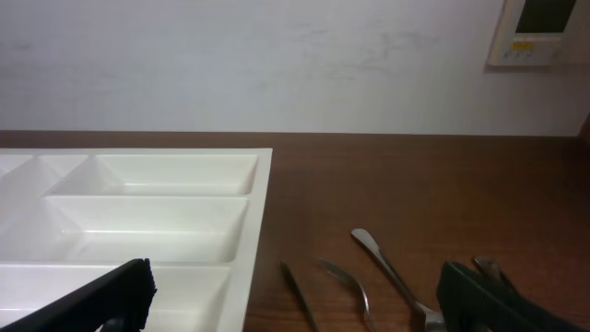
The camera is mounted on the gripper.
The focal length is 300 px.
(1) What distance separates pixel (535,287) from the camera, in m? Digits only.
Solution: 0.290
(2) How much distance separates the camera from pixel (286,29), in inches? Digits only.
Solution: 21.3
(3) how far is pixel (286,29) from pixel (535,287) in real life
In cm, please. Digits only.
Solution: 50.7
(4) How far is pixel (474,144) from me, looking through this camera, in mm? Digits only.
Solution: 587
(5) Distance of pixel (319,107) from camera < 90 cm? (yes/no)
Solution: Yes.
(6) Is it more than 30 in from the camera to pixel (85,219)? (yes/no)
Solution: No.
